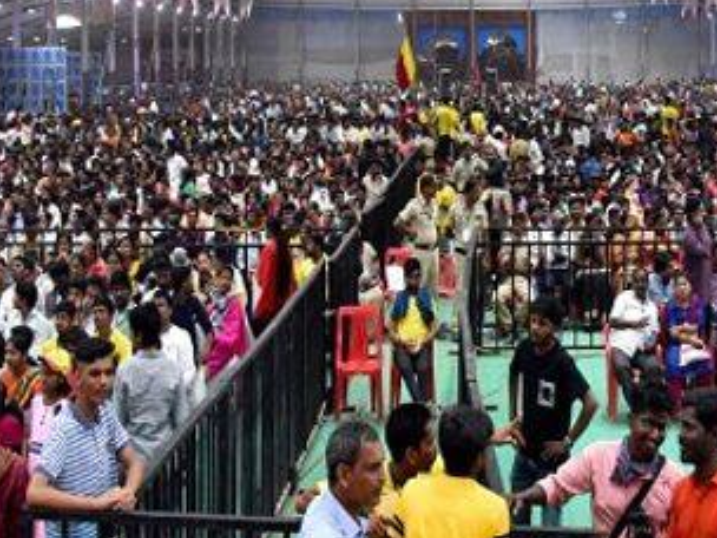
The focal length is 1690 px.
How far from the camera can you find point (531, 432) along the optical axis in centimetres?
797

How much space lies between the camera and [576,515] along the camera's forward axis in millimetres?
10560

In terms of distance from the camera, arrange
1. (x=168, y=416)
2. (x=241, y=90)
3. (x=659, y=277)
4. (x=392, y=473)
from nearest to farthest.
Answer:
1. (x=392, y=473)
2. (x=168, y=416)
3. (x=659, y=277)
4. (x=241, y=90)

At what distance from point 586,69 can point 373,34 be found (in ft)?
33.0

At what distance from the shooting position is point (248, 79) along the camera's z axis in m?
79.1

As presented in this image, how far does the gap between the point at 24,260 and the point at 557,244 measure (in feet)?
15.6

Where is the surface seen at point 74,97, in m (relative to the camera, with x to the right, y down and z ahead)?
(-8.36, -5.06, 50.33)

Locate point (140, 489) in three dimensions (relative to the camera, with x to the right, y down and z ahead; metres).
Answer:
(-0.76, 0.77, 5.99)

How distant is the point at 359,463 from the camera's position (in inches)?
192

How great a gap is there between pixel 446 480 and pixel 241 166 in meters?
20.1

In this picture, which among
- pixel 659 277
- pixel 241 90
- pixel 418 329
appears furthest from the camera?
pixel 241 90

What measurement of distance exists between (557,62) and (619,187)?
5823 centimetres

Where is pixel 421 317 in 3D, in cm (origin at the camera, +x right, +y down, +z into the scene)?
(42, 32, 1131)

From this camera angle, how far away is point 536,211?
1845cm

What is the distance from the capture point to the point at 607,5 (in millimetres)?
77777

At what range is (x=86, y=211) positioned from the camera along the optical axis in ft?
63.4

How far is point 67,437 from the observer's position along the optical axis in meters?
6.81

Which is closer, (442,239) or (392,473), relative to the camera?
(392,473)

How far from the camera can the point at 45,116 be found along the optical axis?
3663 cm

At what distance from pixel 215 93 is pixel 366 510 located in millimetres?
59343

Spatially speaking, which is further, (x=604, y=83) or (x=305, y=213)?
(x=604, y=83)

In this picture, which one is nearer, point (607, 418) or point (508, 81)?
point (607, 418)

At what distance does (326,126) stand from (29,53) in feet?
35.0
